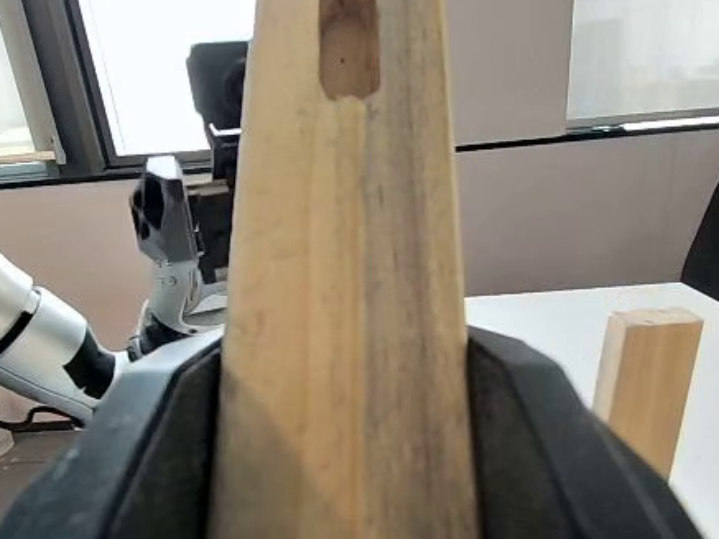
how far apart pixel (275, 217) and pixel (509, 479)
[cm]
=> about 5.9 cm
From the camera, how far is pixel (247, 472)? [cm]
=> about 7.5 cm
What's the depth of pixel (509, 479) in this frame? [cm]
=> about 6.7 cm
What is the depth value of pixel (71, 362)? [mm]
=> about 387 mm
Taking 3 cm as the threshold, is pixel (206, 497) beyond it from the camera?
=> yes
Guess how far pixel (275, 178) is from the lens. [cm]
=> about 9.6 cm
